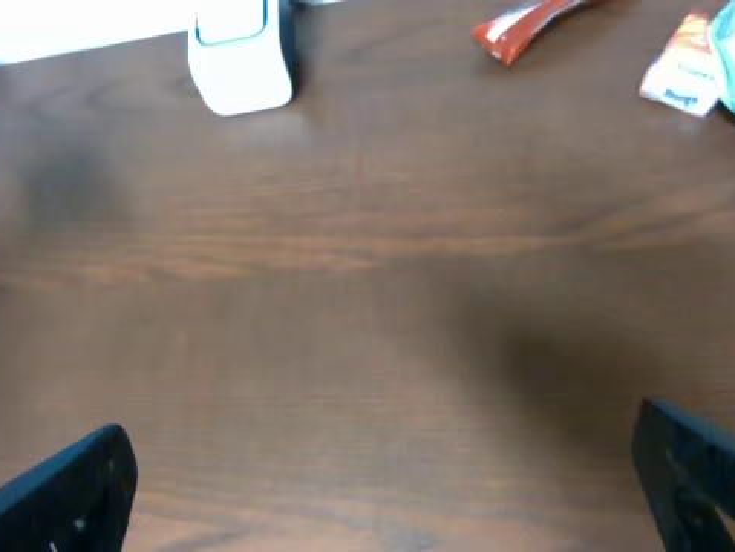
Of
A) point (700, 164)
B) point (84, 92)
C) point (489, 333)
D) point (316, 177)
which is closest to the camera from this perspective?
point (489, 333)

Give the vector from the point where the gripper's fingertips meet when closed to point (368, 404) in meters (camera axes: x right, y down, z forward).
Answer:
(0.001, 0.048, 0.225)

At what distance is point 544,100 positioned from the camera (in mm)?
414

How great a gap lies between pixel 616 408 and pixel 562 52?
315 mm

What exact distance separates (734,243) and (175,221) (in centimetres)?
42.5

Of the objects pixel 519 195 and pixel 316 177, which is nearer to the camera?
pixel 519 195

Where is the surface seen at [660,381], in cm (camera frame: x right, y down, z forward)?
(17.1, 6.1, 28.8)

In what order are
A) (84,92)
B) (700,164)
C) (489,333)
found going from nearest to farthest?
(489,333), (700,164), (84,92)

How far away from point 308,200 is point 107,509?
13.61 inches

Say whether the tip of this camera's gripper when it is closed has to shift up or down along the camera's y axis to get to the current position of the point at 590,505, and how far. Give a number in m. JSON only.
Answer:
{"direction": "down", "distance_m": 0.089}

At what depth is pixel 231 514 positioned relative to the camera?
0.304 metres

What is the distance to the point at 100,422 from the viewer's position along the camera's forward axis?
13.97 inches

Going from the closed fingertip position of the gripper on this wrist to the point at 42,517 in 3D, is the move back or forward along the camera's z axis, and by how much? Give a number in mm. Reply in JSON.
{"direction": "back", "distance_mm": 24}

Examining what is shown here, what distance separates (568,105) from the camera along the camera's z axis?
0.406m

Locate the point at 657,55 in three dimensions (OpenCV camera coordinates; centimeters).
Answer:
(24.3, -18.4, 41.1)

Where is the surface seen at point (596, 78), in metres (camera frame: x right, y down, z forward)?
(0.192, -0.165, 0.414)

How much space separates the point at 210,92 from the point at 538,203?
316 millimetres

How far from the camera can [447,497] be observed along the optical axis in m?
0.283

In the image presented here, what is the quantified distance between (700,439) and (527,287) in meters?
0.266

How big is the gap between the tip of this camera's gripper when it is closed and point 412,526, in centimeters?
21.5

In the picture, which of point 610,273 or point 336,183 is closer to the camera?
point 610,273

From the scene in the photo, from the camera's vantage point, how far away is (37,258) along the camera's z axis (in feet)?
1.486

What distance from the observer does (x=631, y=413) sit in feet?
0.930

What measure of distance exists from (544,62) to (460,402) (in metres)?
0.312

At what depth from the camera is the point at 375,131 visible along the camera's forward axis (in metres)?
0.440

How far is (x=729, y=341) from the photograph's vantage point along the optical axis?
0.953ft
